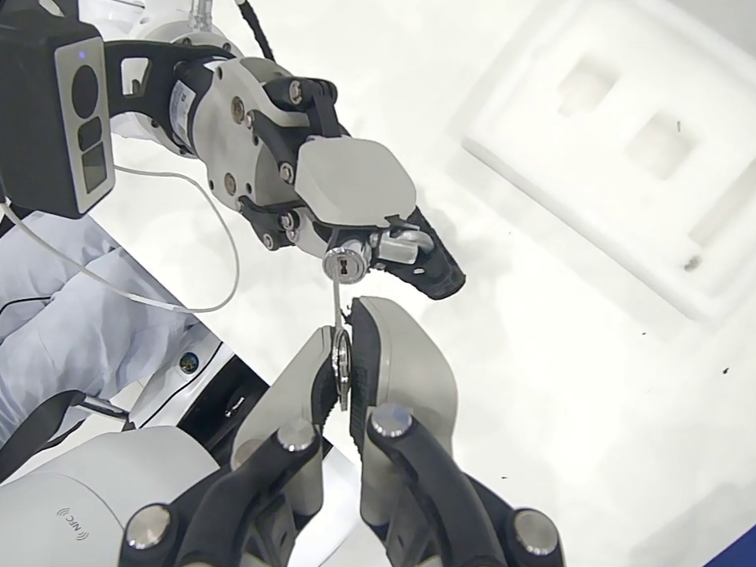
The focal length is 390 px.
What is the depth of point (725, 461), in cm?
39.4
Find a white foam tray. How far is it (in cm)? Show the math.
Position in the image: (649, 133)
Edge pixels: (590, 240), (735, 46)
Apparent size = √((735 − 590)² + (240 − 46)²) = 242 px
Real size ≈ 22.2 cm
Depth = focal length × real size / apparent size = 390 × 22.2 / 242 = 35.8 cm
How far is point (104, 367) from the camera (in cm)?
72.1
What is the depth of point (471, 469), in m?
0.47
